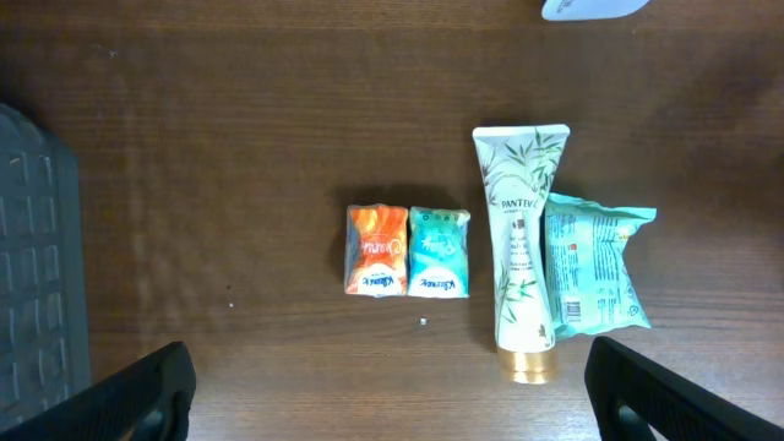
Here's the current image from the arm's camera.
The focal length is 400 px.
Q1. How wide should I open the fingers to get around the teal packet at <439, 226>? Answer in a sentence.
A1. From the image, the width of the teal packet at <439, 226> is estimated at 0.046 m.

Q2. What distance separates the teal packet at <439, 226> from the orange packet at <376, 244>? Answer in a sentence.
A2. In the real scene, the teal packet at <439, 226> and the orange packet at <376, 244> are separated by 0.053 m, point to point.

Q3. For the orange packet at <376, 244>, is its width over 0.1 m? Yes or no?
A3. No

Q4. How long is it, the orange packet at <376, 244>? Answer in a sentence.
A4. In real life, the orange packet at <376, 244> is about 0.075 m long.

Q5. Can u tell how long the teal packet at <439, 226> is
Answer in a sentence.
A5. Measured end to end, the teal packet at <439, 226> is approximately 0.072 m.

